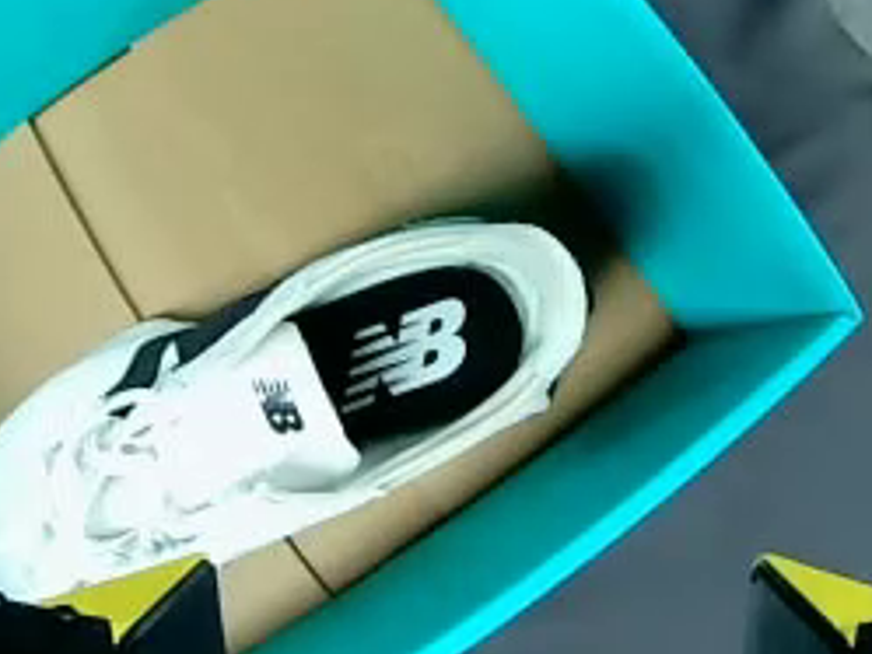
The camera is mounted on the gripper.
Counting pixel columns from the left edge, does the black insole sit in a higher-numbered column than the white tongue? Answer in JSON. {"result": "yes"}
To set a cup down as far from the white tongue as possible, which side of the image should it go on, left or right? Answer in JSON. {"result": "right"}
